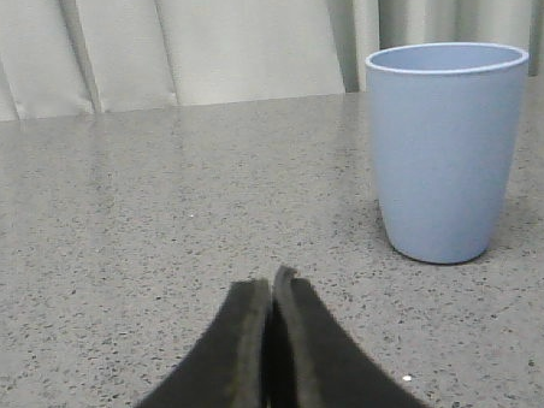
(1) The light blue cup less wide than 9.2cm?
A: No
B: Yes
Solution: B
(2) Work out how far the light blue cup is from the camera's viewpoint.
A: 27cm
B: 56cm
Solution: A
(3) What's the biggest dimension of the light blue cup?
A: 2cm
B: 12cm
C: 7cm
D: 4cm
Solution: B
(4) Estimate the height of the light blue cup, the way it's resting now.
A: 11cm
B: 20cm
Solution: A
